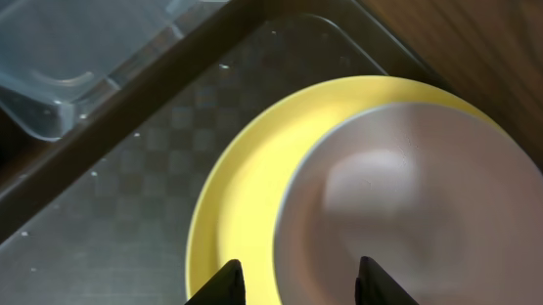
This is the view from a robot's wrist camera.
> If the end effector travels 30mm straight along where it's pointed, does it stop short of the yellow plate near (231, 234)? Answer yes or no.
Yes.
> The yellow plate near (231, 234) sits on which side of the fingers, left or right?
Left.
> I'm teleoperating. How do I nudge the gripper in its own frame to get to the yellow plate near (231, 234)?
Left 33mm / down 26mm / forward 62mm.
